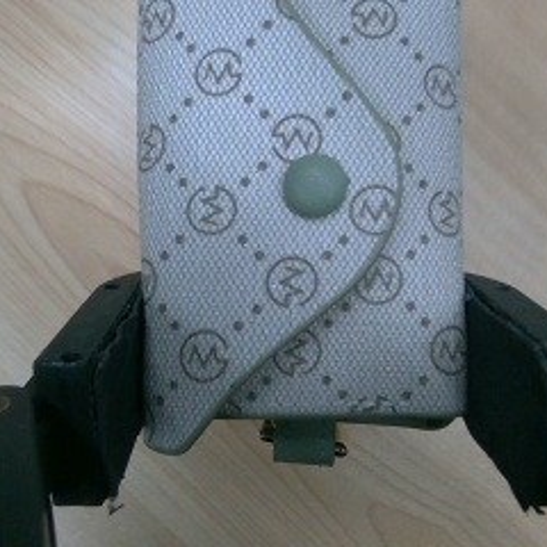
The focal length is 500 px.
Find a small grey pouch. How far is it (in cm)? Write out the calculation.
Position in the image: (301, 206)
Edge pixels: (143, 227), (460, 222)
Size in the image = sqrt((460 - 143)^2 + (227 - 222)^2) = 317 px
Real size: about 4.9 cm
Distance = focal length * real size / size in the image = 500 * 4.9 / 317 = 7.7 cm
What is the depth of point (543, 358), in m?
0.067
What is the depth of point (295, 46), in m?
0.073
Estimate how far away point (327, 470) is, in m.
0.154
